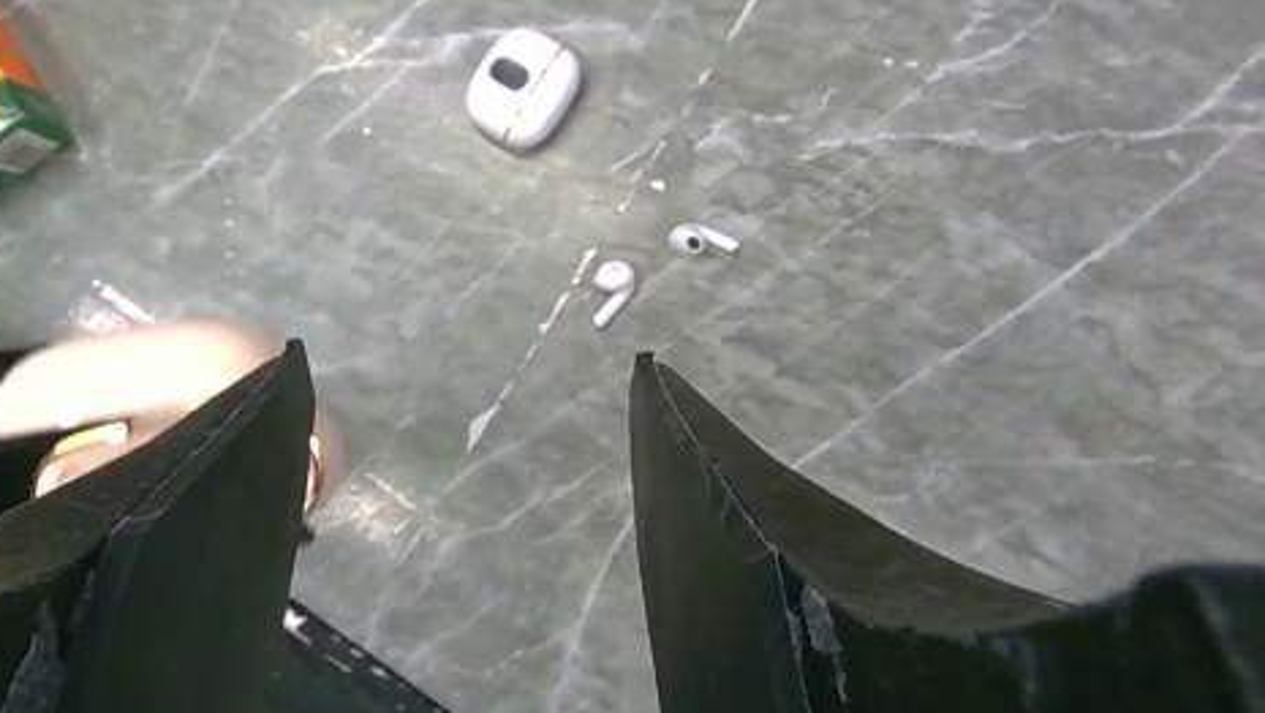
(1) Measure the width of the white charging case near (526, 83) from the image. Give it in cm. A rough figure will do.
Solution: Somewhere near 4 cm.
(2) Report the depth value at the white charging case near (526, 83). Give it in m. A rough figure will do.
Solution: Close to 0.49 m.
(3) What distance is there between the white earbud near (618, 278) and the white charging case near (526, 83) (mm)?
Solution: Around 99 mm.
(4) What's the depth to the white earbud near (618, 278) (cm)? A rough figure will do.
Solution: I'd say 49 cm.
